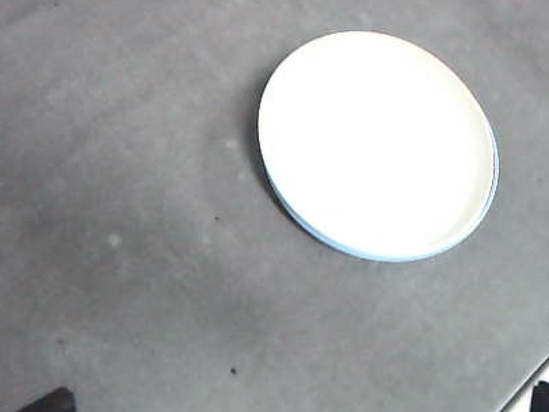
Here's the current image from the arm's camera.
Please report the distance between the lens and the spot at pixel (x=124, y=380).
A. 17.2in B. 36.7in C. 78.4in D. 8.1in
A. 17.2in
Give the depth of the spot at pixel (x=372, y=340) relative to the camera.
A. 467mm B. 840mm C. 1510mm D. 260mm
A. 467mm
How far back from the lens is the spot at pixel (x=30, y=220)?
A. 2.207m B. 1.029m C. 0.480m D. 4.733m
C. 0.480m
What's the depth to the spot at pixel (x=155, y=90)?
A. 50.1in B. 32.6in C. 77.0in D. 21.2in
D. 21.2in
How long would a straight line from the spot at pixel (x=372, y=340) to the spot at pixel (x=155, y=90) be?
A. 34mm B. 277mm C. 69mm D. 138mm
B. 277mm
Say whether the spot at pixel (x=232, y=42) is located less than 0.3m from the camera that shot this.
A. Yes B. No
B. No
